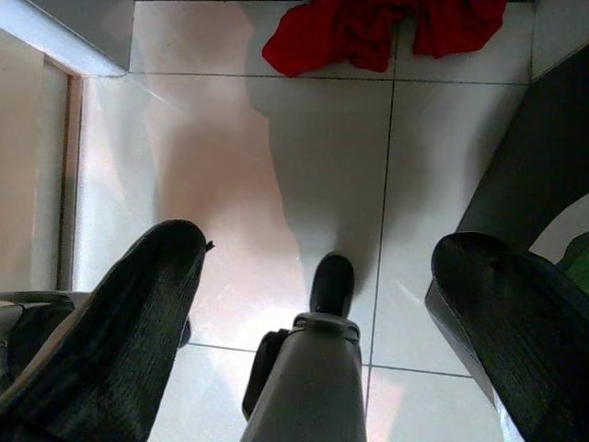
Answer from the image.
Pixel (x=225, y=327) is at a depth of 66.7 cm.
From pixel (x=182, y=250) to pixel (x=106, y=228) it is 68.4 cm.
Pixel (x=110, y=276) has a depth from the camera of 7.0 cm.
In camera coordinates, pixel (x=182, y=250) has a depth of 8.8 cm.
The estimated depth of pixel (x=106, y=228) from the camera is 69.0 cm.
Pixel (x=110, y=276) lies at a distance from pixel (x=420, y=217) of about 59.7 cm.
